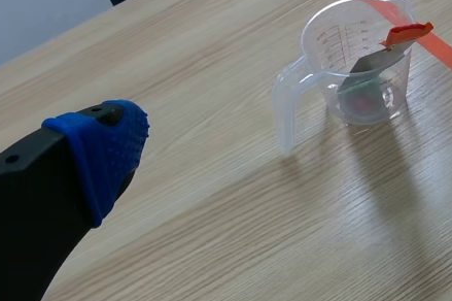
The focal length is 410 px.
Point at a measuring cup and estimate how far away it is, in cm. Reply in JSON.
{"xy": [348, 29], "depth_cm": 37.2}
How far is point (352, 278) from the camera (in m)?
0.297
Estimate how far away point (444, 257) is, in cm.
29.0
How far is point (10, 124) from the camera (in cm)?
50.8
